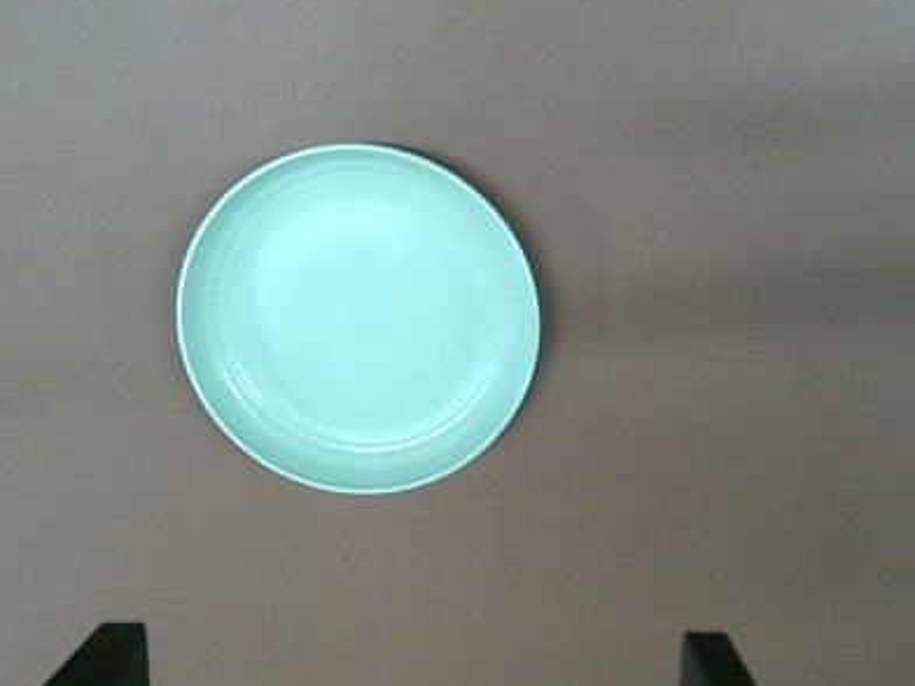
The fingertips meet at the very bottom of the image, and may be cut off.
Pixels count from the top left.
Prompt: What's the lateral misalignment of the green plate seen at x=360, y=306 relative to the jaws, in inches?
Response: left: 2.2

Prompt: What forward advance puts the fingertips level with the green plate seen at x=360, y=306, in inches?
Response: 14.0

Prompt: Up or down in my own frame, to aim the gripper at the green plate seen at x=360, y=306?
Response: up

